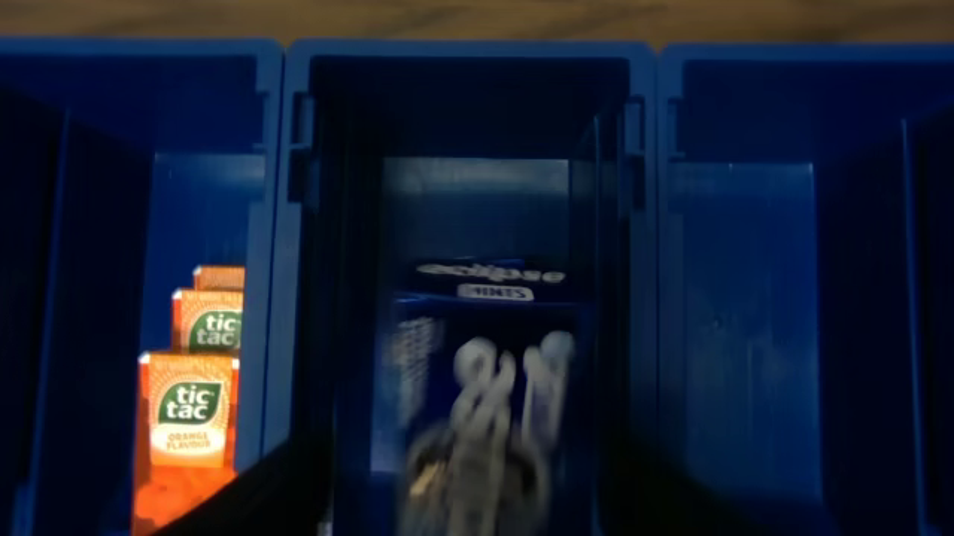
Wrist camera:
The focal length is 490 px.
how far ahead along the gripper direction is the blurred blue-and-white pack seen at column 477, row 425 Approximately 4.4 centimeters.
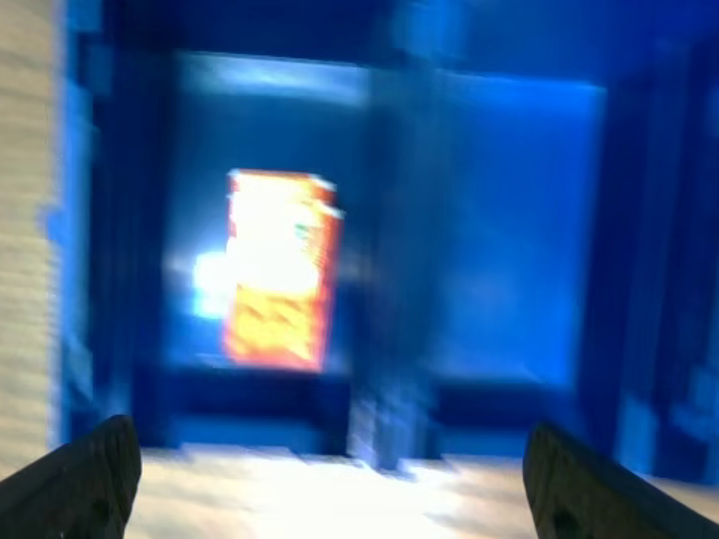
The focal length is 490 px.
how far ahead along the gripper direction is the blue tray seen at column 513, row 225 Approximately 13.7 centimeters.
